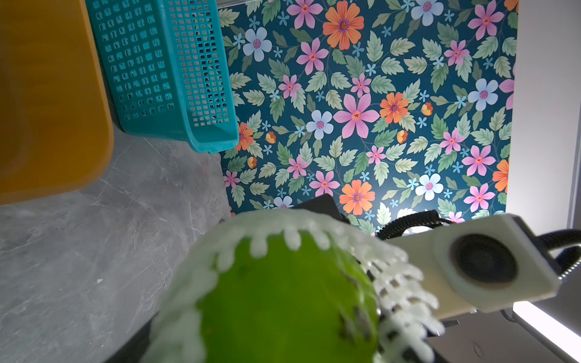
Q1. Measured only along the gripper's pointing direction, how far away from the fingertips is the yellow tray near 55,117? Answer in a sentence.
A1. The axial distance from the jaws to the yellow tray near 55,117 is 4.2 in.

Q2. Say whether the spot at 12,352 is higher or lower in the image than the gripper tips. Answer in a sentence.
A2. In the image, the spot at 12,352 appears lower than the gripper tips.

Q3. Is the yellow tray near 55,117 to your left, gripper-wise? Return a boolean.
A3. true

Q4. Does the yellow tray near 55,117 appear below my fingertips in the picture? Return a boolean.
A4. False.

